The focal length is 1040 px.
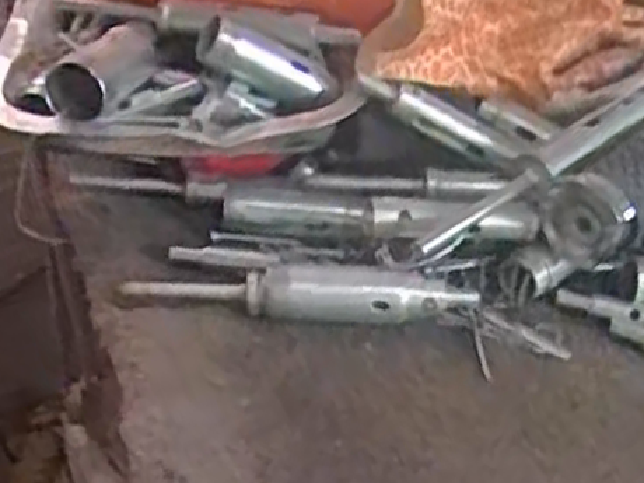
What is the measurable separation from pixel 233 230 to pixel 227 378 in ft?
0.319

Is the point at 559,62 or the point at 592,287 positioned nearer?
the point at 592,287

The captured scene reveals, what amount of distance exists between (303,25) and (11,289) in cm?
90.2

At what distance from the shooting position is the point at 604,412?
436mm

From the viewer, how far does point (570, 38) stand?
0.542 m

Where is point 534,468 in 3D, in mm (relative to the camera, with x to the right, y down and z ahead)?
(84, 90, 407)

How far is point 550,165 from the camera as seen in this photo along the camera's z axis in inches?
18.78

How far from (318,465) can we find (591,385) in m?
0.132

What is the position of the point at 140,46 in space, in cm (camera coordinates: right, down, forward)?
(-8.9, -9.5, 51.3)

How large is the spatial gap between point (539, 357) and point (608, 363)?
0.031m

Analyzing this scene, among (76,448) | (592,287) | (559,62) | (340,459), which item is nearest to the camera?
(340,459)

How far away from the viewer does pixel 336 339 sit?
449mm

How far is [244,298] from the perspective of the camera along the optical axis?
452 millimetres

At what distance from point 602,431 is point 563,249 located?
93 millimetres

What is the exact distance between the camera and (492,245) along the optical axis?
1.631 feet

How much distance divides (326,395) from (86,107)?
0.172 m

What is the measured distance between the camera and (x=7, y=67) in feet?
1.693

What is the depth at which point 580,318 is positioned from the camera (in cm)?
47.4

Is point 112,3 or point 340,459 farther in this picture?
point 112,3

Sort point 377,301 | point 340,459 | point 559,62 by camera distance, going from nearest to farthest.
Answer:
point 340,459 < point 377,301 < point 559,62

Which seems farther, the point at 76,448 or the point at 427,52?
the point at 76,448

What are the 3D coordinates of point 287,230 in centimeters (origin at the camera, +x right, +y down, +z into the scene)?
(-1.7, -0.5, 50.0)

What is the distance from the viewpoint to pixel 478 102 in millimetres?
535
